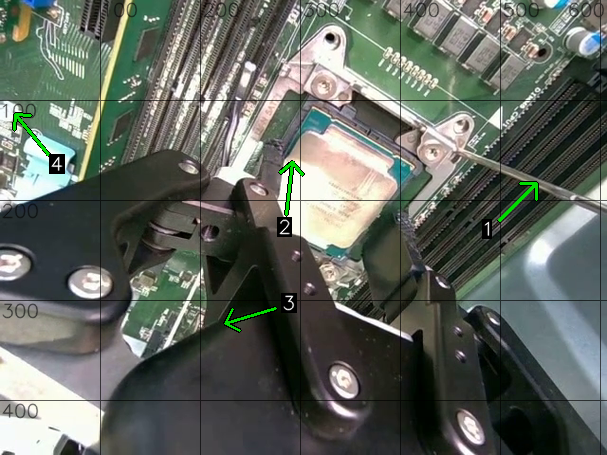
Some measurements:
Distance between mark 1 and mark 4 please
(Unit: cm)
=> 18.1 cm
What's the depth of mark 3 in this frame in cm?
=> 7.0 cm
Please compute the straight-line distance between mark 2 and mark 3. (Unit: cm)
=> 8.2 cm
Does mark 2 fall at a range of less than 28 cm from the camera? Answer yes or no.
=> yes
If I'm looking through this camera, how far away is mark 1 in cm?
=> 10.1 cm
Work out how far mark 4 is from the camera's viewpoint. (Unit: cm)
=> 14.2 cm
